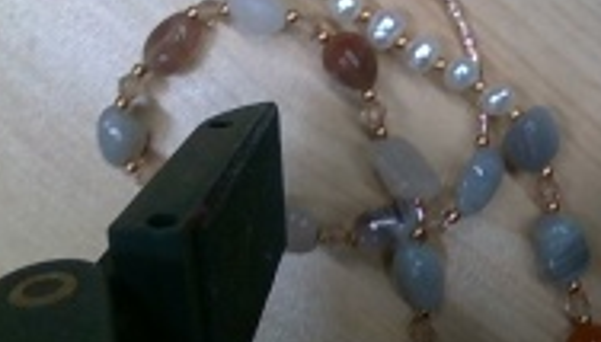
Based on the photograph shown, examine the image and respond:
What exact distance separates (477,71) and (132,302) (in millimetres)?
61

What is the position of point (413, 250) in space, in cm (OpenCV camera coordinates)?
(1.8, 1.3, 11.0)

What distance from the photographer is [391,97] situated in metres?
0.110

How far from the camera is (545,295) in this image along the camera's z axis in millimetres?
108

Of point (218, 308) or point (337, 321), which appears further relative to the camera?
point (337, 321)

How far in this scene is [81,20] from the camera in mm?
120

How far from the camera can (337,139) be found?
11.3 cm

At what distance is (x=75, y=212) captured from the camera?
0.126 metres

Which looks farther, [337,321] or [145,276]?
[337,321]

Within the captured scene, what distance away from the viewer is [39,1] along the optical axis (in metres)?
0.121

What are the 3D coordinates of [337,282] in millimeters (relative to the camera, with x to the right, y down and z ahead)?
(7, 18, 117)

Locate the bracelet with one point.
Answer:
(420, 212)

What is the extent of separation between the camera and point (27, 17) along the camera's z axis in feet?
0.402

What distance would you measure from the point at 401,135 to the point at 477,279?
1.04 inches

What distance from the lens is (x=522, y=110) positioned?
0.344ft

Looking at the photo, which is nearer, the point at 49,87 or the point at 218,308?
the point at 218,308

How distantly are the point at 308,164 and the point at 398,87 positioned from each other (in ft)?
0.063
